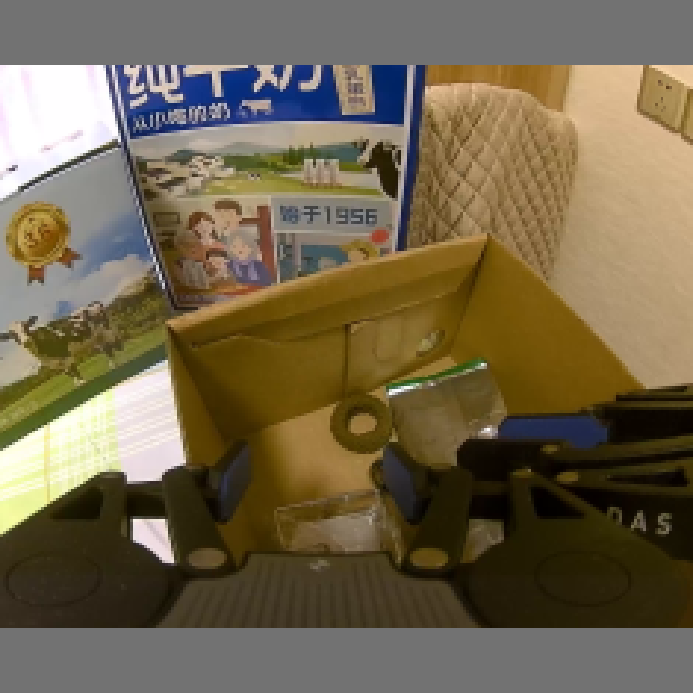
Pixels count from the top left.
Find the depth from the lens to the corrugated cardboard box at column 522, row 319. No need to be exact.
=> The depth is 24 cm.
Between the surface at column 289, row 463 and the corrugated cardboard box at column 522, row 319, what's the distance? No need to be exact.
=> Around 19 cm, point to point.
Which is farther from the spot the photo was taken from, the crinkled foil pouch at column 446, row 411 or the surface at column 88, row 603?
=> The crinkled foil pouch at column 446, row 411, by depth.
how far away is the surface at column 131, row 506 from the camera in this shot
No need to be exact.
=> Its depth is about 8 cm.
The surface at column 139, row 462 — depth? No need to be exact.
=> Around 26 cm.
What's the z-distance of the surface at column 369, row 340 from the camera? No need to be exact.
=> The camera is 26 cm from the surface at column 369, row 340.
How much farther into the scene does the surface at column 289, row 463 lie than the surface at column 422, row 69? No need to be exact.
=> Estimated 7 cm.
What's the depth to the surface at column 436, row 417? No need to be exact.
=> 26 cm.
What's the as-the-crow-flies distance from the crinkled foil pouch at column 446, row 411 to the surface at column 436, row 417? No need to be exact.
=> roughly 1 cm
